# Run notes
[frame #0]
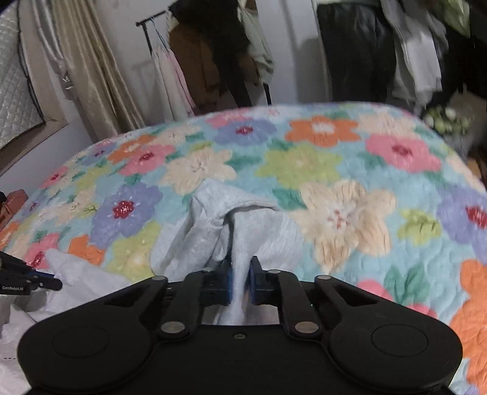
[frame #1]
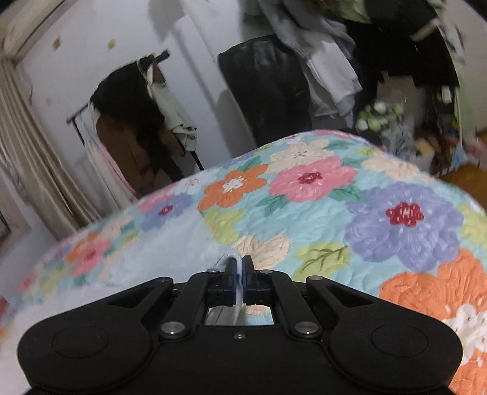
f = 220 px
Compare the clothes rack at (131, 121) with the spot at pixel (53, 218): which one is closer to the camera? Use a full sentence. In this photo, of the clothes rack at (131, 121) and the spot at pixel (53, 218), the one closer to the camera is the clothes rack at (131, 121).
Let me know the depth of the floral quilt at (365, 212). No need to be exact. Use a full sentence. The estimated depth of the floral quilt at (365, 212) from the camera is 25 centimeters.
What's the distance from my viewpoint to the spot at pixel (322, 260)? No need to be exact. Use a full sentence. The estimated depth of the spot at pixel (322, 260) from the camera is 23 centimeters.
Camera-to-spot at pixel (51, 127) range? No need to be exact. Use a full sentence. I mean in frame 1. Relative to the camera, the spot at pixel (51, 127) sits at a depth of 111 centimeters.
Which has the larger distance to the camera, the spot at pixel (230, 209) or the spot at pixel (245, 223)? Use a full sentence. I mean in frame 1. Between the spot at pixel (230, 209) and the spot at pixel (245, 223), the more distant from the lens is the spot at pixel (230, 209).
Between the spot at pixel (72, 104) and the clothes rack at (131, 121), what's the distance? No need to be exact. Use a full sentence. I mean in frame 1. The Euclidean distance from the spot at pixel (72, 104) to the clothes rack at (131, 121) measures 70 centimeters.
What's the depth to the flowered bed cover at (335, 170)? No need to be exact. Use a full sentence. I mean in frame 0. The flowered bed cover at (335, 170) has a depth from the camera of 33 centimeters.
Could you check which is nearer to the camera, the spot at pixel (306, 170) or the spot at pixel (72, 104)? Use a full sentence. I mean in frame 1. Of the spot at pixel (306, 170) and the spot at pixel (72, 104), the lower depth value goes to the spot at pixel (306, 170).
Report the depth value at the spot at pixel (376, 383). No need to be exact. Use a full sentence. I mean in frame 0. The distance between the lens and the spot at pixel (376, 383) is 3 centimeters.
